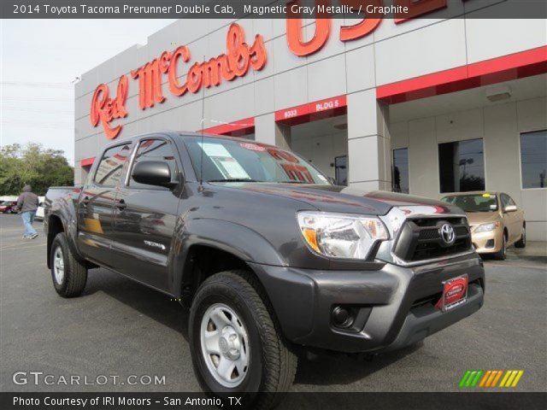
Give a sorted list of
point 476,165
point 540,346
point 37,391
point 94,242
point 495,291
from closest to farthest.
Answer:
point 37,391 → point 540,346 → point 94,242 → point 495,291 → point 476,165

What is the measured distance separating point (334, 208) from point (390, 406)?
1.31 meters

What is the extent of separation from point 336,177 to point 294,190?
1406 centimetres

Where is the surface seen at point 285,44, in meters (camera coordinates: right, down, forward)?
(0.38, -4.86, 12.54)

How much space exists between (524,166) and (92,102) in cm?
1966

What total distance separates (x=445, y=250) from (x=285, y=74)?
10.9 meters

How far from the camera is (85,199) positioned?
4473 mm

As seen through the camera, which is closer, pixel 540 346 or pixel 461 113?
pixel 540 346

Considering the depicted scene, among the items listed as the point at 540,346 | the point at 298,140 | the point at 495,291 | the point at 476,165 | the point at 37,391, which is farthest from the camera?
the point at 298,140

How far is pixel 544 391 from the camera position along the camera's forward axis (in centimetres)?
273

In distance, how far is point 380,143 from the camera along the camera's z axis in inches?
422

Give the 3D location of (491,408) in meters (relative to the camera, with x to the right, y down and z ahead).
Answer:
(1.33, 1.25, 2.53)

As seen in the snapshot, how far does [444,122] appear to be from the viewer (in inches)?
539

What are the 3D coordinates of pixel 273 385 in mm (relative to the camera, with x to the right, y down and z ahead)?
(2, 953, 2180)

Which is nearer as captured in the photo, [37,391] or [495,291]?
[37,391]

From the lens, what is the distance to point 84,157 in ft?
73.5

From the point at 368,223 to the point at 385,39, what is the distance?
9.59 metres

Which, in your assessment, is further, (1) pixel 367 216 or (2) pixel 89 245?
(2) pixel 89 245

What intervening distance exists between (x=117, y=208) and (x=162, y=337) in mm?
1234

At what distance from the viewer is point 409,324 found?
7.17 feet

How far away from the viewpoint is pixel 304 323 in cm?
211

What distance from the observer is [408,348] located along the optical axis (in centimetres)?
341

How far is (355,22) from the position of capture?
11047 mm
